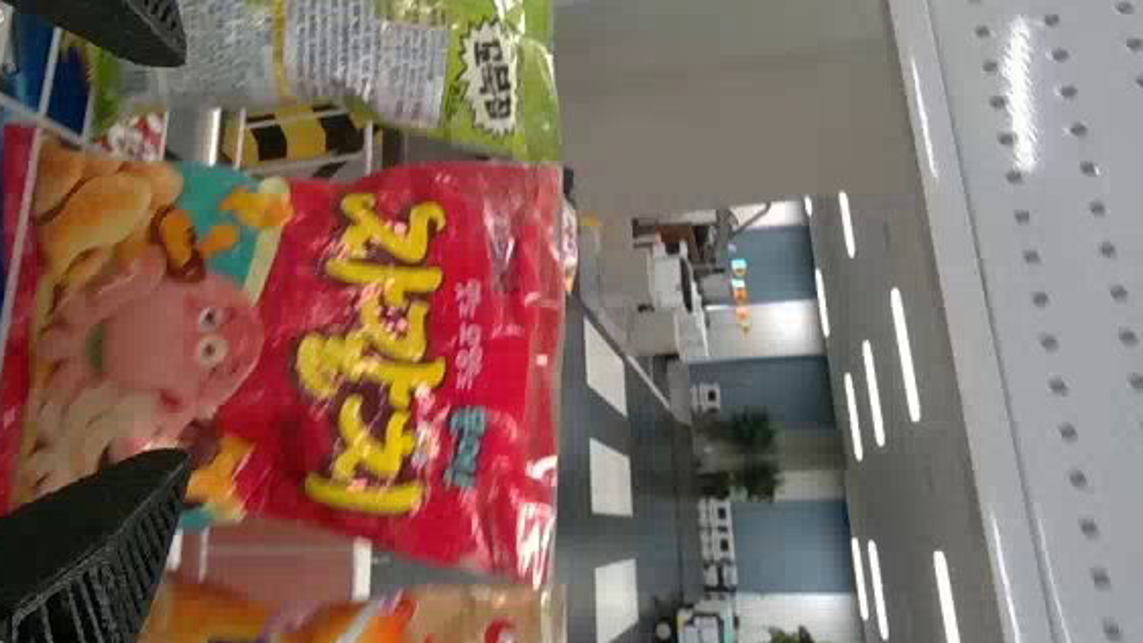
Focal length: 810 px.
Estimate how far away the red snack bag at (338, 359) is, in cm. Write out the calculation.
True span ≈ 21.3 cm
Endpoints: (11, 335), (558, 376)
Span in pixels = √((558 − 11)² + (376 − 335)²) = 549 px
Depth = focal length × true span / span in pixels = 810 × 21.3 / 549 = 31.4 cm
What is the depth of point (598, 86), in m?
1.756
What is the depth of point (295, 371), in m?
0.292
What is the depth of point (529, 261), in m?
0.342
